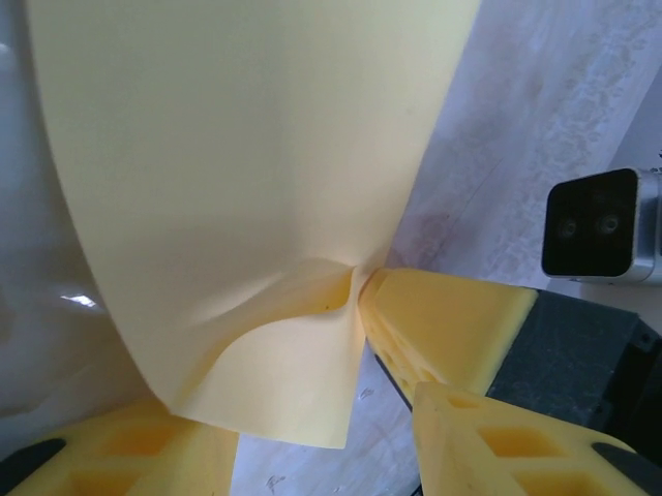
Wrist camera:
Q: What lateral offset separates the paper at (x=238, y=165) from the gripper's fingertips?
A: 0.017 m left, more or less.
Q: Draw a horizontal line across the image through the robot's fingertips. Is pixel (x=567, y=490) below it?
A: Yes.
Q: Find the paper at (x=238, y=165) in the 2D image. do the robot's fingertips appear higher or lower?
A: In the 2D image, the robot's fingertips appear lower than the paper at (x=238, y=165).
